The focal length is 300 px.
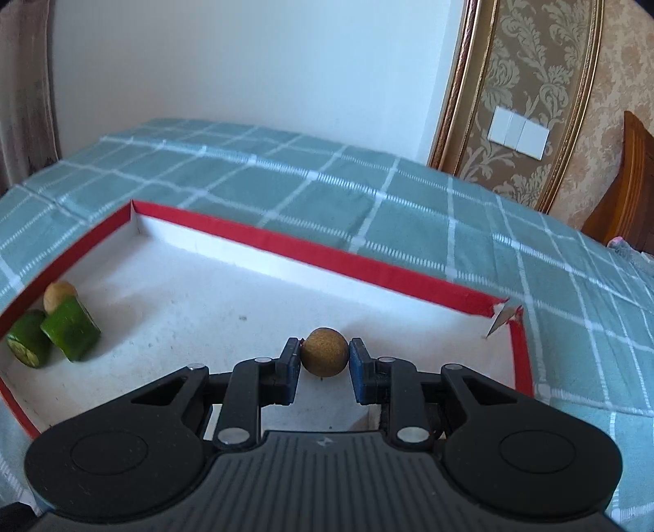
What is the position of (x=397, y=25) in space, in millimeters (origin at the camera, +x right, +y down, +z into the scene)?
(168, -569, 515)

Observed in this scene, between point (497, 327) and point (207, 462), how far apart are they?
204 mm

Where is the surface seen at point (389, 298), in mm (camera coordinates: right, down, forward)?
(44, 17, 204)

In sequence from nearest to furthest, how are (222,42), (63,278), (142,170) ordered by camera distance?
(63,278) → (142,170) → (222,42)

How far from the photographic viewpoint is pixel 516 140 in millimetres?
584

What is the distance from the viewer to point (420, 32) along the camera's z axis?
518 mm

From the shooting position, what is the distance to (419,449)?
0.174 feet

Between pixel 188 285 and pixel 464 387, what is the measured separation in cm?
18.6

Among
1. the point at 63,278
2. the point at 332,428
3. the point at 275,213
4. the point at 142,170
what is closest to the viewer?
the point at 332,428

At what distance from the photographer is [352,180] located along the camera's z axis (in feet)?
1.241

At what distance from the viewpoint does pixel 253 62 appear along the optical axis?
600mm

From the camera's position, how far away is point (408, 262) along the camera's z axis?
26.5cm

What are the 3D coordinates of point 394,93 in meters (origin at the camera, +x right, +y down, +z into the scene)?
(0.167, -0.429, 0.627)

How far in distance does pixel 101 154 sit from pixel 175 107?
0.383 meters

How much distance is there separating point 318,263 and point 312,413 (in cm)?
9.9

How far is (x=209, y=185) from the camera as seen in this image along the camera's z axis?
325mm

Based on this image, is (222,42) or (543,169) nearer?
(222,42)

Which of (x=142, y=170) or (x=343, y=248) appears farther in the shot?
(x=142, y=170)

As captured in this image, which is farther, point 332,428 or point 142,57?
point 142,57

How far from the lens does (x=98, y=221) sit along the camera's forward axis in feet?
0.820

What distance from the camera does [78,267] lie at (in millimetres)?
178

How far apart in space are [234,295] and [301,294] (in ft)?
0.149

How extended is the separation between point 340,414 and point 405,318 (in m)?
0.084
